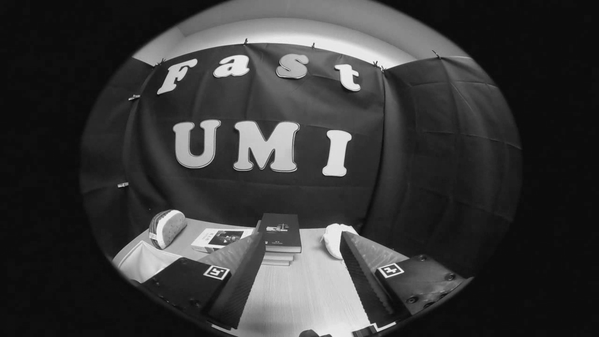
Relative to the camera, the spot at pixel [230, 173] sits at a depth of 780 millimeters.
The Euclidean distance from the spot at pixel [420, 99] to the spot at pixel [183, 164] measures 1584 millimeters.
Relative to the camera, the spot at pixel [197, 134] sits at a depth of 693 millimeters.
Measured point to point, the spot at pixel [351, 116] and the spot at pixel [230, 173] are 824 millimeters apart.
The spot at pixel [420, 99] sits 687 millimeters from the camera.
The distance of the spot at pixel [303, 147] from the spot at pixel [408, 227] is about 892 millimeters.
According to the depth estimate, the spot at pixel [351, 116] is 880 millimeters from the camera.
